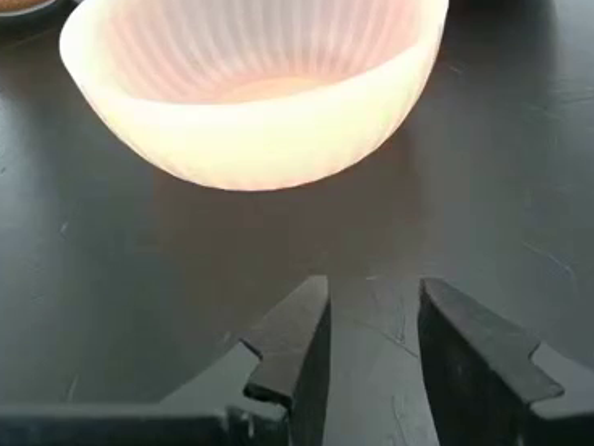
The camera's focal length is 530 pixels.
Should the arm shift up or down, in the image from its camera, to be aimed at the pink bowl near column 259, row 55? up
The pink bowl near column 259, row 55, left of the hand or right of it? left
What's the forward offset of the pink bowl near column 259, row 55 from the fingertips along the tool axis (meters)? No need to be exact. 0.22
